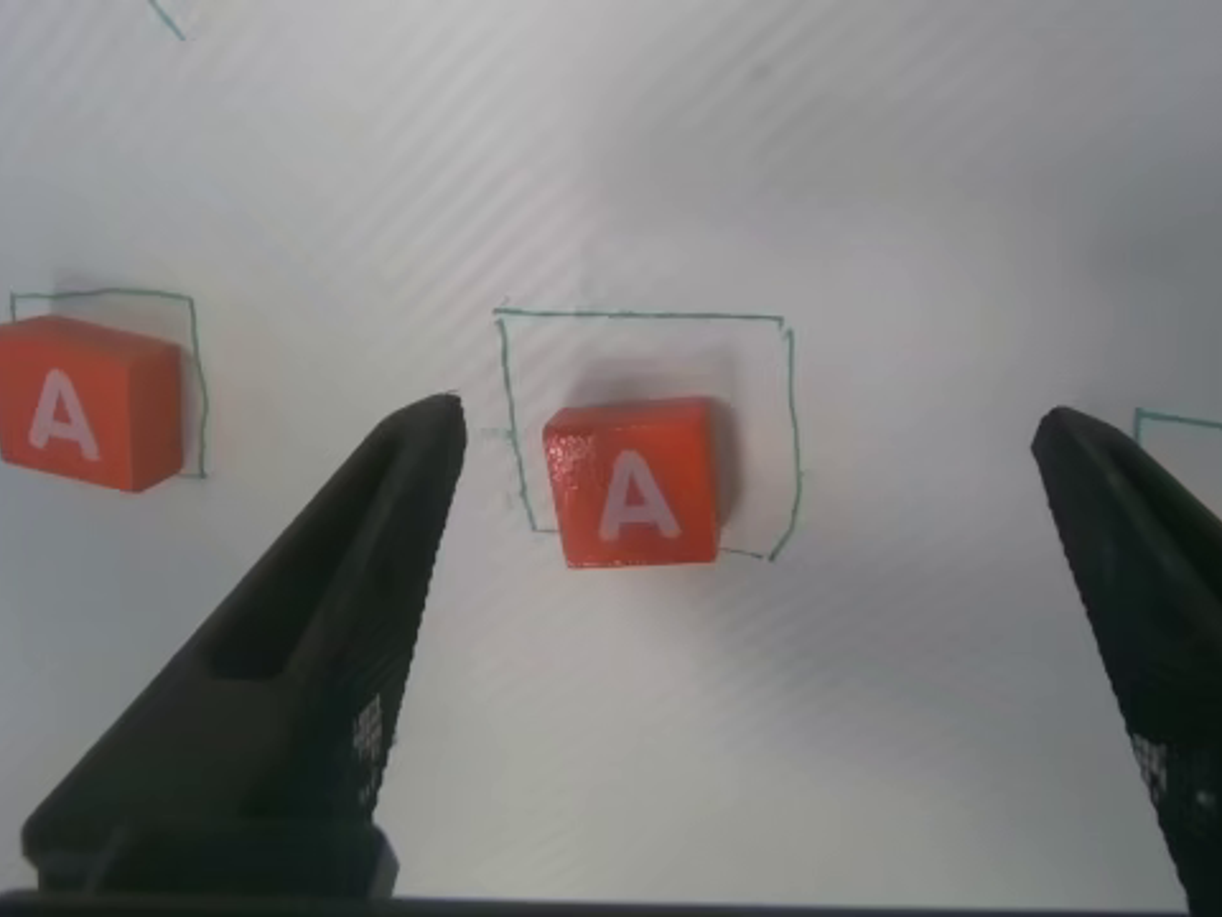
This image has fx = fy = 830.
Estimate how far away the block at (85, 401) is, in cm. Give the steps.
Actual size ≈ 3.2 cm
Edges: (85, 322), (85, 480)
Size in pixels = 480 - 322 = 158 px
Depth = focal length * actual size / size in pixels = 830 * 3.2 / 158 = 16.8 cm
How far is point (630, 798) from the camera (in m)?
0.199
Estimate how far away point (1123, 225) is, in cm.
14.3
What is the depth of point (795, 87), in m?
0.141
